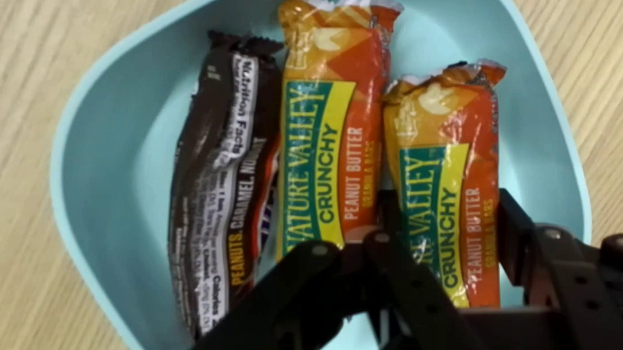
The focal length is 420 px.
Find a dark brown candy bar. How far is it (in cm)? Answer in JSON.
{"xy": [217, 181], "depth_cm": 14.4}
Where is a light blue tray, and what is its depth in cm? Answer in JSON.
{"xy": [91, 86], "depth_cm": 13.7}
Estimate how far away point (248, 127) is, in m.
0.144
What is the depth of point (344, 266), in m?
0.119
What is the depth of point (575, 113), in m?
0.200
